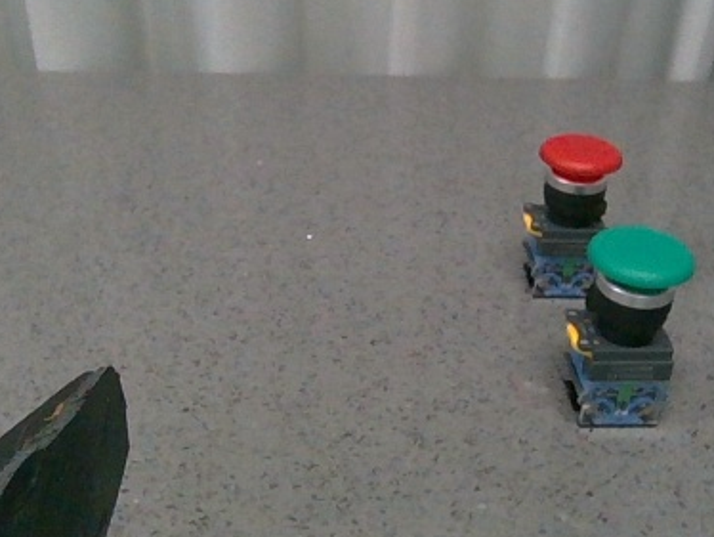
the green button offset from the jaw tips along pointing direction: 15 centimeters.
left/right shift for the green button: Right by 10 centimeters.
